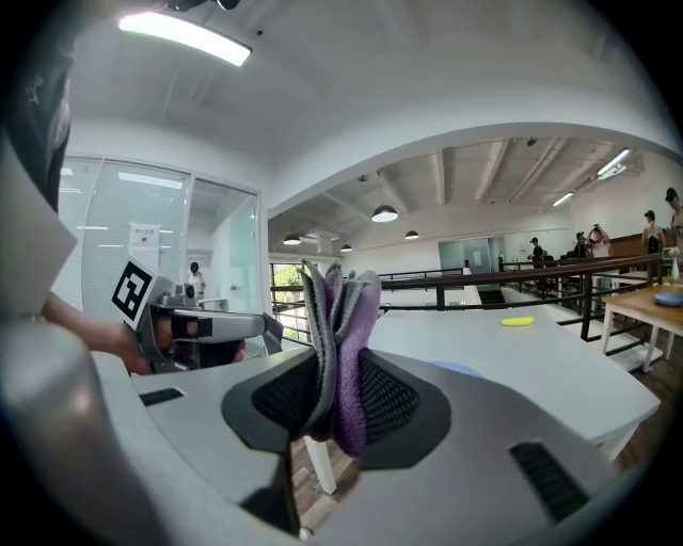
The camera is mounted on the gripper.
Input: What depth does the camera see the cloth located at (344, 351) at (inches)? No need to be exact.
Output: Depth: 4 inches.
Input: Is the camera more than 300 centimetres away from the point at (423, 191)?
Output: Yep.
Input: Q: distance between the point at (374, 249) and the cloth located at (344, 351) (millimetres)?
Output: About 7316 millimetres.
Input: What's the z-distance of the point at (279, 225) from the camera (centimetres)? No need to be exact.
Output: 554 centimetres.
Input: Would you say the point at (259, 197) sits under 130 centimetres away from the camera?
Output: Nope.
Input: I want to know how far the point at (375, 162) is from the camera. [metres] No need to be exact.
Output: Close to 1.47 metres.
